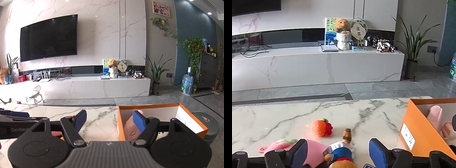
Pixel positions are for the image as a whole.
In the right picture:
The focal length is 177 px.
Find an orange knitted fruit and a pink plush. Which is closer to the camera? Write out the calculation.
Orange knitted fruit: at (320, 127), depth ≈ 43.8 cm
Pink plush: at (315, 150), depth ≈ 33.5 cm
Comparison: 33.5 < 43.8
Answer: pink plush
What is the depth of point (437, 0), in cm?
169.9
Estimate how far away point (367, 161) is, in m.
0.39
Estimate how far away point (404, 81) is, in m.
1.83
